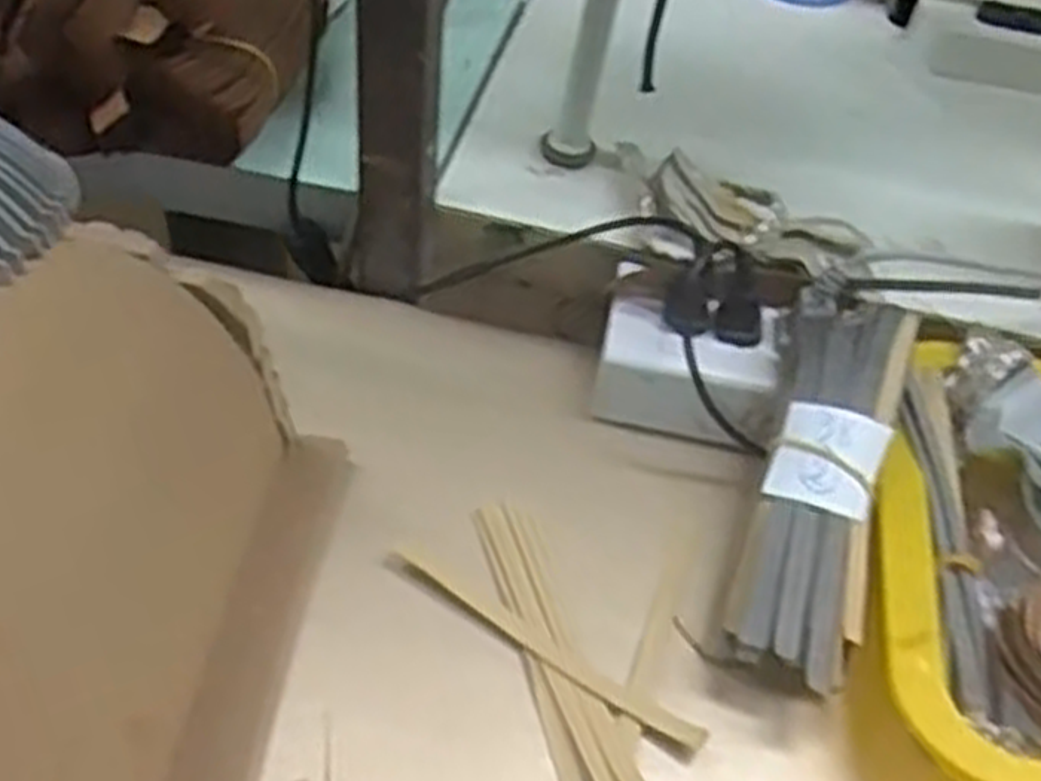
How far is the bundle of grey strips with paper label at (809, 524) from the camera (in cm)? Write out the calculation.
Opposite edges: (884, 304), (812, 694)
Actual span ≈ 15.2 cm
Span in pixels = √((884 - 812)² + (694 - 304)²) = 397 px
Focal length ≈ 1200 px
Distance from the camera = focal length · actual span / span in pixels = 1200 · 15.2 / 397 = 45.9 cm
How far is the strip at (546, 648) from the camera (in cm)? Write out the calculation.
Opposite edges: (395, 556), (702, 748)
Actual span ≈ 13.4 cm
Span in pixels = √((702 - 395)² + (748 - 556)²) = 362 px
Distance from the camera = focal length · actual span / span in pixels = 1200 · 13.4 / 362 = 44.4 cm
